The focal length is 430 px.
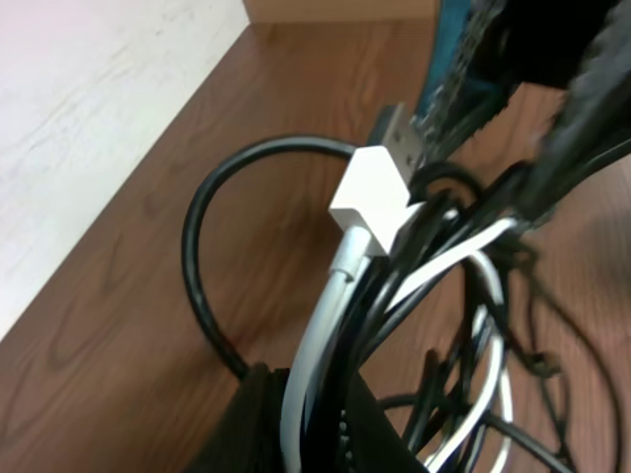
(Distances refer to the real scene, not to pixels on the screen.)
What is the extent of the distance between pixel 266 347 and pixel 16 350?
33.0cm

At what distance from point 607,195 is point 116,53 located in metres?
0.70

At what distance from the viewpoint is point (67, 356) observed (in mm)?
506

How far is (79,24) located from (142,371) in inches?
18.83

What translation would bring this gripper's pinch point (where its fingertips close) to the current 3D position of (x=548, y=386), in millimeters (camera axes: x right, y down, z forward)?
(215, 103, 295)

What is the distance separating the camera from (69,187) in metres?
0.60

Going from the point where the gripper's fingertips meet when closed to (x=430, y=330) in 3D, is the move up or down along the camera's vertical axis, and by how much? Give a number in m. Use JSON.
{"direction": "down", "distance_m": 0.063}

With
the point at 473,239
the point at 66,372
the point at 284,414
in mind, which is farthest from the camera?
the point at 66,372

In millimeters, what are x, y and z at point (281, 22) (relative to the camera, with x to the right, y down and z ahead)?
(-75, -471, 936)

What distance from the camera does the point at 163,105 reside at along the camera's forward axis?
0.75m

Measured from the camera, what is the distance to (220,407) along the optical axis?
43.4 cm

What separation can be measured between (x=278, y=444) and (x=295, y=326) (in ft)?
1.32

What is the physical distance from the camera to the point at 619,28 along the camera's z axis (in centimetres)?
11.1

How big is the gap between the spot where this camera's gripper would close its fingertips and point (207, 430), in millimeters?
379

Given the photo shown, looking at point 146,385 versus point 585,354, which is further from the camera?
point 146,385

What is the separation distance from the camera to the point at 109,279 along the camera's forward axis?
0.57m

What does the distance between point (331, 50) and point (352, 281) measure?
81.8 cm

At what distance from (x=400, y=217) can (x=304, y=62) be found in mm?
784

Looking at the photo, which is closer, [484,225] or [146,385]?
[484,225]

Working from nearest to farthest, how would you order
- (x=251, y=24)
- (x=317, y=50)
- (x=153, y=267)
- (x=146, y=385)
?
(x=146, y=385) < (x=153, y=267) < (x=317, y=50) < (x=251, y=24)

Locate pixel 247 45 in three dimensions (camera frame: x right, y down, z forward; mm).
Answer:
(-145, -408, 904)

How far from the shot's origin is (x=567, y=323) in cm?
42.2

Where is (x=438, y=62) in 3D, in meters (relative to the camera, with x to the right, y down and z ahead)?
(0.040, -0.056, 0.139)

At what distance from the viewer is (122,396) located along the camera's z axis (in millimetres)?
461

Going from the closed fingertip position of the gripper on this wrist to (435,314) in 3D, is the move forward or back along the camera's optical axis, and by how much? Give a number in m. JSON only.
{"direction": "forward", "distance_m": 0.358}

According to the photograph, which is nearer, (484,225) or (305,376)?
(305,376)

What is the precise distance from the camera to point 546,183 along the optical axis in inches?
4.61
